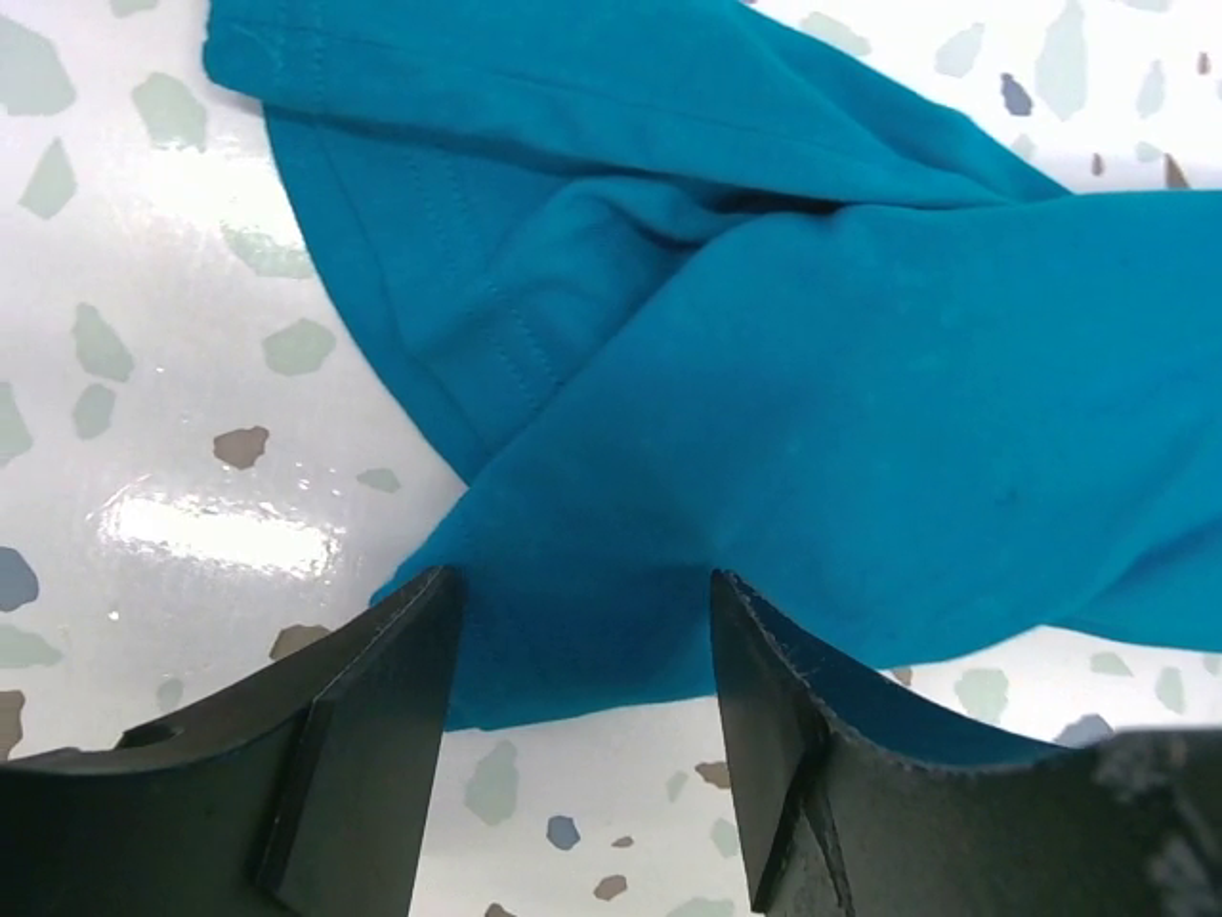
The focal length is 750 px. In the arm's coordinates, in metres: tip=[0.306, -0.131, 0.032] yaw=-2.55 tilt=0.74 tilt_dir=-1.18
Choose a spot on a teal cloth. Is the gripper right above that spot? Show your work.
Teal cloth: pixel (715, 300)
Where the gripper would land: (575, 575)
Gap right in the image ≈ 0.026 m
Gap up in the image ≈ 0.056 m
Image right, in the arm's axes = (cos(yaw), sin(yaw)) = (cos(-2.55), sin(-2.55)) = (-0.830, -0.558)
Image up, in the arm's axes = (-sin(yaw), cos(yaw)) = (0.558, -0.830)
Move = gap right * image right + gap up * image up = 0.026 * (-0.830, -0.558) + 0.056 * (0.558, -0.830) = (0.010, -0.061) m
Target = tip + move = (0.306, -0.131) + (0.010, -0.061) = (0.316, -0.192) m
Distance to move = sqrt(0.010^2 + (-0.061)^2) = 0.062 m
Lined up (within 0.02 m)? 0.062 >= 0.02, so no
